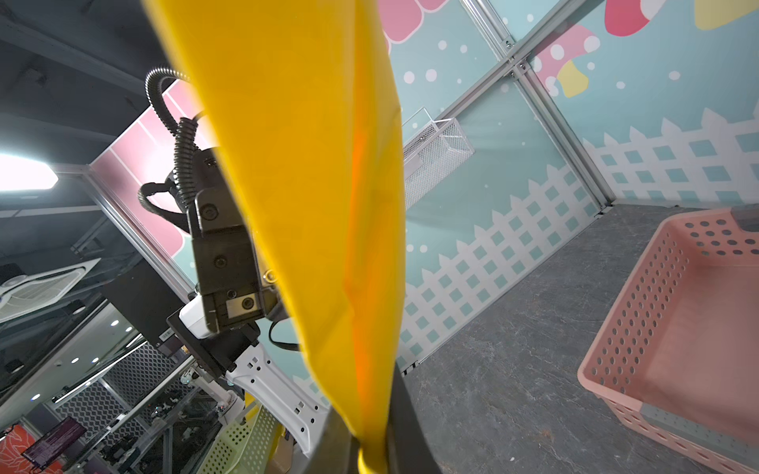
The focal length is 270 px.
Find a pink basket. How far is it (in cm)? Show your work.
Position in the image: (676, 320)
Endpoints: (668, 218), (668, 446)
Apparent span = 446 - 218 = 228 px
Real span ~ 28.6 cm
Distance = focal length * real span / apparent span = 270 * 28.6 / 228 = 33.9 cm
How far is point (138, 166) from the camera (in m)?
0.714
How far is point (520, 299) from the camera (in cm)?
60.9
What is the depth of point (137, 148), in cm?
70.8
